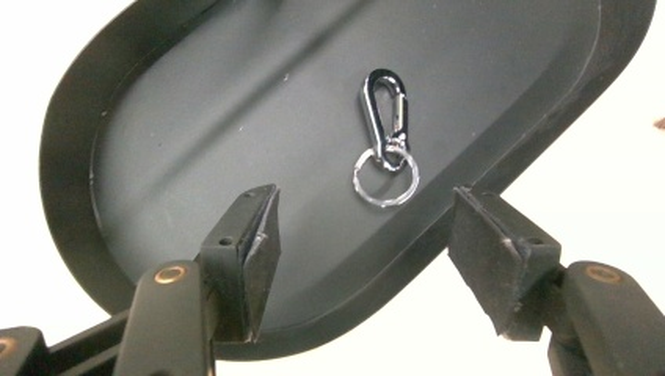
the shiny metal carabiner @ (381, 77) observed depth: 16.8 centimeters
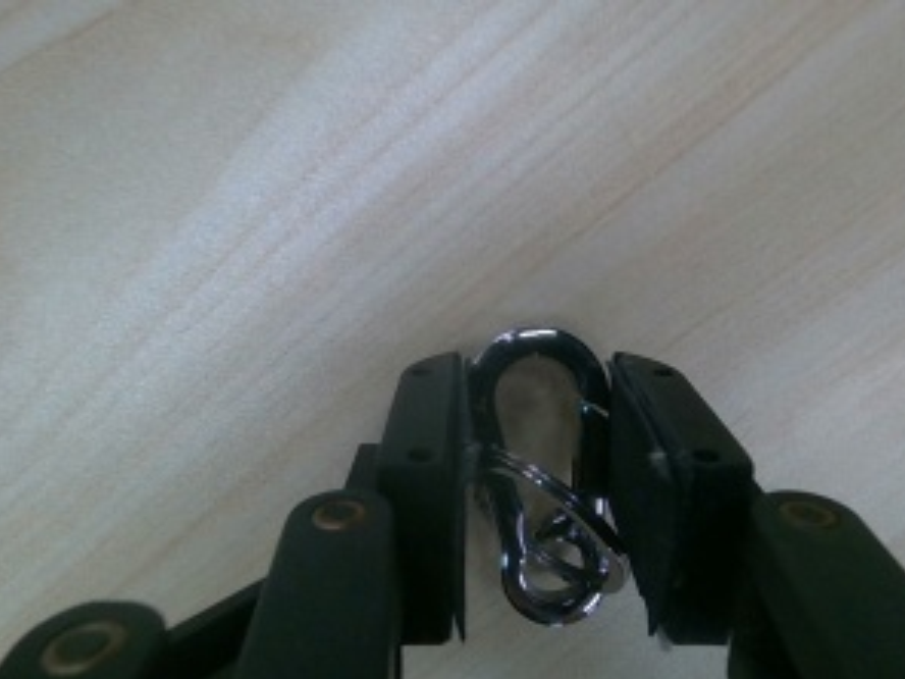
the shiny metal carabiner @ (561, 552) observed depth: 10.0 centimeters
